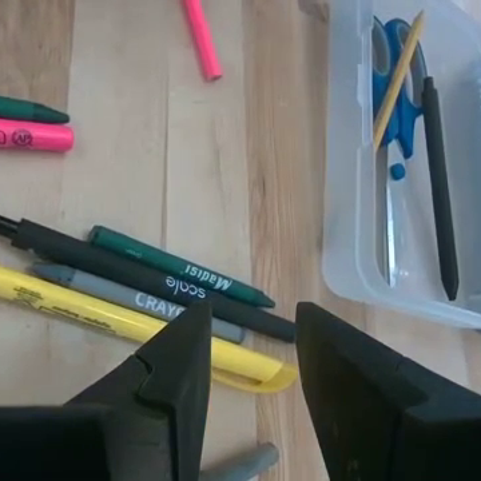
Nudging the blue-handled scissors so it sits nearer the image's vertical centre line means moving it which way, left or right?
left
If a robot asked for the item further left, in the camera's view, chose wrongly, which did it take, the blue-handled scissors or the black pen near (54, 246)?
the blue-handled scissors
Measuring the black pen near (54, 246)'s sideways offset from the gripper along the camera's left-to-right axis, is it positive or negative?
negative
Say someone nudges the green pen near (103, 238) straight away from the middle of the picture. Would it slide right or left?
left
